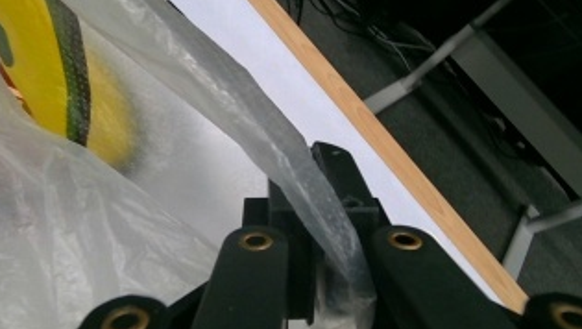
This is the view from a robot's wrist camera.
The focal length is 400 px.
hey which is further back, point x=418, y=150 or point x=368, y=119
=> point x=418, y=150
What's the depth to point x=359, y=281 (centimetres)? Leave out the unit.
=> 7
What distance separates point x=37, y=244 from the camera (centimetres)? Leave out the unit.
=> 20
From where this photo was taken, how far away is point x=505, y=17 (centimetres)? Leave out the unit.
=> 143
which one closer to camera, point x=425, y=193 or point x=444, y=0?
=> point x=425, y=193
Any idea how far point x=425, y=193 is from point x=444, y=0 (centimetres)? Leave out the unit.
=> 171
